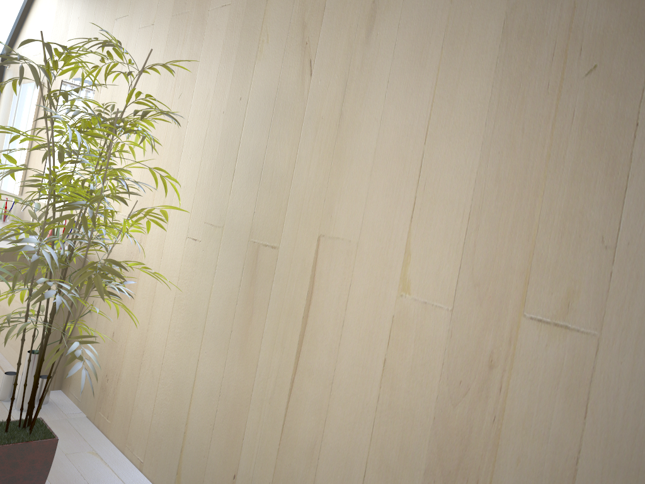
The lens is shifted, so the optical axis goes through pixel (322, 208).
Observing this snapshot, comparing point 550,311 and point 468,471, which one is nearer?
point 550,311

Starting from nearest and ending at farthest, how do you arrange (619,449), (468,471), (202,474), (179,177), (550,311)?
1. (619,449)
2. (550,311)
3. (468,471)
4. (202,474)
5. (179,177)

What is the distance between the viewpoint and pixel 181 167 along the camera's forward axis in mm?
2562

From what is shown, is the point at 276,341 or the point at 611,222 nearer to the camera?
the point at 611,222

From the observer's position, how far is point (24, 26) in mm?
4814

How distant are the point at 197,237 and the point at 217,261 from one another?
194 millimetres

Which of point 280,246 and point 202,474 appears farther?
point 202,474

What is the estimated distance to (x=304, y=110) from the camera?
1999 mm

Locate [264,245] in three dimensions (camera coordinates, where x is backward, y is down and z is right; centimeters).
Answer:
(-205, 14, -21)

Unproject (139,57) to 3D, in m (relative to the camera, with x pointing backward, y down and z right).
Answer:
(-3.06, -0.83, -1.00)

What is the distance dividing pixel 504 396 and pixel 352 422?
50 cm

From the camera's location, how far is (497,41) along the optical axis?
4.86 feet

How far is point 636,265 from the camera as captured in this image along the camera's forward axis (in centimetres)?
117

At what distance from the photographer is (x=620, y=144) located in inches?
48.2

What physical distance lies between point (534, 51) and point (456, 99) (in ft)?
0.77

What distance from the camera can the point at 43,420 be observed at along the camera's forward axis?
2136 millimetres

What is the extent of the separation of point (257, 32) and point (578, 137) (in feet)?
4.68

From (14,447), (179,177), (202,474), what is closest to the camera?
(14,447)

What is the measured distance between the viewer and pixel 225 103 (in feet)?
7.79

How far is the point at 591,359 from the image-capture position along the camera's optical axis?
120 centimetres

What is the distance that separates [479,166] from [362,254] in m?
0.45

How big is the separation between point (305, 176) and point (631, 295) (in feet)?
3.58

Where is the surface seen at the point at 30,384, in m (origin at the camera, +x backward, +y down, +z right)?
(-2.80, 0.88, -1.46)
